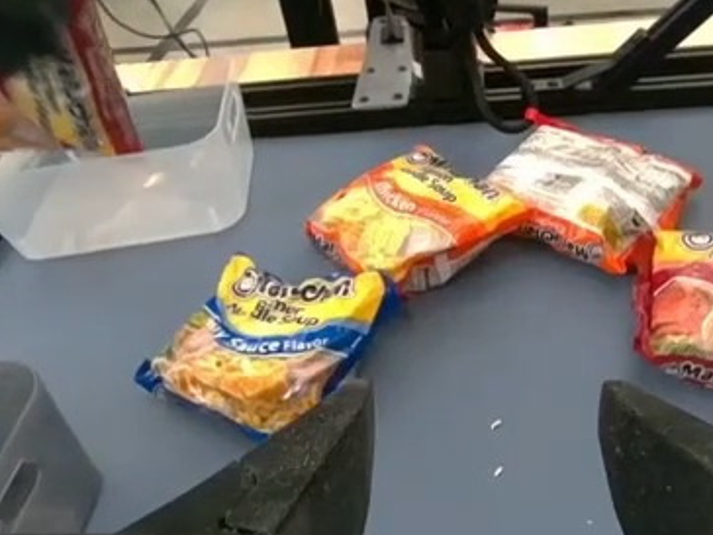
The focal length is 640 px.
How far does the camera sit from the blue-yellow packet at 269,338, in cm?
Approximately 35.6 cm.

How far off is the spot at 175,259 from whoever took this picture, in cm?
Approximately 48.3 cm.

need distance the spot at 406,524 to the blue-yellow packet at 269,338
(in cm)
Approximately 12.4 cm.

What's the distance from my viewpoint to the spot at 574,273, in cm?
Approximately 39.5 cm.

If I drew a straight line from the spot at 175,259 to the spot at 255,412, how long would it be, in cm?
Approximately 18.9 cm.

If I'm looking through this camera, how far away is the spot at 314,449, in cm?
Approximately 7.8 cm.

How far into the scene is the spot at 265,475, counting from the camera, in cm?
Approximately 7.2 cm.

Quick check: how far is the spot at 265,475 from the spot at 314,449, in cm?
Approximately 0.8 cm.

